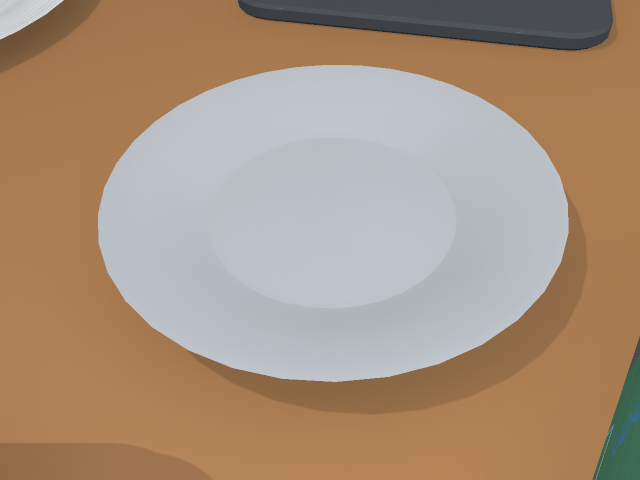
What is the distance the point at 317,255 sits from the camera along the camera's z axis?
0.749 feet

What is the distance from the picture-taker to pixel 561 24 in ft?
1.099

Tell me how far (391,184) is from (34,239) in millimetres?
145

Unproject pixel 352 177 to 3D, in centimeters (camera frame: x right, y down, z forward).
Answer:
(1.4, -2.6, 25.9)

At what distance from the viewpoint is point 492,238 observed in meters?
0.223

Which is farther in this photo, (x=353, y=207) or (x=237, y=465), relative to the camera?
(x=353, y=207)

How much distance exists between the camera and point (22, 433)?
186 millimetres

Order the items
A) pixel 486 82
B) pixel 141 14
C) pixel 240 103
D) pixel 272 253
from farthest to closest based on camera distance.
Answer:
pixel 141 14 > pixel 486 82 > pixel 240 103 > pixel 272 253

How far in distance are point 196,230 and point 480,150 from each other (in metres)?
0.120

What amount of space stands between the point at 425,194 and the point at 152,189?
109mm

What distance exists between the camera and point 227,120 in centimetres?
27.6

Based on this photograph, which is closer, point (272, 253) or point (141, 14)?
point (272, 253)

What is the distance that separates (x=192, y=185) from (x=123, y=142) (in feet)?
0.191

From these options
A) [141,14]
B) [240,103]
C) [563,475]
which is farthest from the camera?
[141,14]

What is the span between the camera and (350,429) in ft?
0.603

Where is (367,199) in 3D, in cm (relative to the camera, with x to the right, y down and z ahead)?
(1.9, -1.6, 24.9)

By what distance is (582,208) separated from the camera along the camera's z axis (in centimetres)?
24.8

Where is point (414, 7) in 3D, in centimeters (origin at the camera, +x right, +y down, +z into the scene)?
(5.4, -13.3, 35.4)

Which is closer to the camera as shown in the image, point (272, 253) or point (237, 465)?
point (237, 465)

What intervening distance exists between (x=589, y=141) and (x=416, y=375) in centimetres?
15.1

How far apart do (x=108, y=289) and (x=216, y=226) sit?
46 millimetres

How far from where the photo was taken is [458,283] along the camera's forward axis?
0.210 metres

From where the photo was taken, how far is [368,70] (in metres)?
0.291
